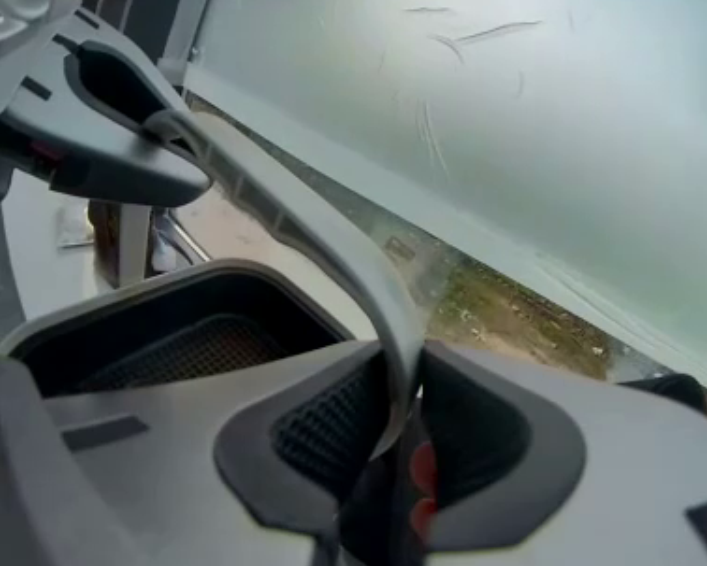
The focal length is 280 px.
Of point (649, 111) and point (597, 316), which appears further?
point (597, 316)

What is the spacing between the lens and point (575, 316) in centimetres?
28.5

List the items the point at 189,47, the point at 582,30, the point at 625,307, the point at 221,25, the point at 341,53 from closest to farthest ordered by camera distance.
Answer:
the point at 582,30 < the point at 625,307 < the point at 341,53 < the point at 221,25 < the point at 189,47

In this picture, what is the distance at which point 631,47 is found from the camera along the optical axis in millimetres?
120

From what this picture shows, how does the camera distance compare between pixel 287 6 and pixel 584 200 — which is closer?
pixel 584 200

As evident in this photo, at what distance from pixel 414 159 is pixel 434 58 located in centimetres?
11.5

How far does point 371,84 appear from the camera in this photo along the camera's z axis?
0.272 metres

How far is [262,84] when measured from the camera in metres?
0.354

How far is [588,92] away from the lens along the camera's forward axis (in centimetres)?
16.4

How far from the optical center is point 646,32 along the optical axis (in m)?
0.103

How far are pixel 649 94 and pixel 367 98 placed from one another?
0.308 metres

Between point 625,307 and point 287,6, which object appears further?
point 287,6

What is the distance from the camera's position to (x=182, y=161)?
12.4 cm

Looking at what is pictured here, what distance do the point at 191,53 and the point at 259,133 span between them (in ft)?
0.889

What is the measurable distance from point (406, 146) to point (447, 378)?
268 millimetres

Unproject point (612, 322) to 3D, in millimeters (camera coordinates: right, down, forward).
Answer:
(292, 65, 252)

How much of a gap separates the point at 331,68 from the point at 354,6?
0.271ft

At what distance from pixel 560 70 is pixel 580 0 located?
7.9cm

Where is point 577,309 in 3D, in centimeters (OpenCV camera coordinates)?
(25.0, 4.4, 26.8)

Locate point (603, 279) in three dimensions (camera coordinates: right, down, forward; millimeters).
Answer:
(266, 11, 238)

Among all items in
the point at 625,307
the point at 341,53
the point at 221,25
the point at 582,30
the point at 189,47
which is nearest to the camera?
the point at 582,30

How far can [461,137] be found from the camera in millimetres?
250

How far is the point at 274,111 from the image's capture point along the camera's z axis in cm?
36.1
